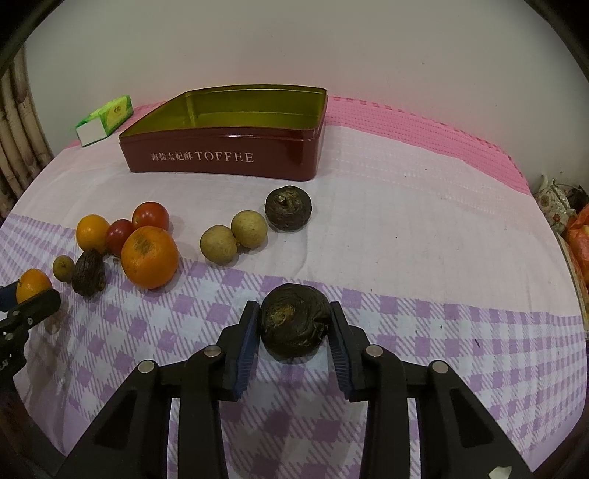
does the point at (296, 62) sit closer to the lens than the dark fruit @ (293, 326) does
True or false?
False.

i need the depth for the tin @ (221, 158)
7.5 in.

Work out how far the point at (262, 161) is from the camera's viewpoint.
7.4 in.

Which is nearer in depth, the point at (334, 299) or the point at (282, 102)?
The point at (334, 299).

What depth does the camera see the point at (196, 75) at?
14.2 in.

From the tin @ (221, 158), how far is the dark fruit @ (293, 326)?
6.5 in.

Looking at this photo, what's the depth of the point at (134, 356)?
4.0 in.

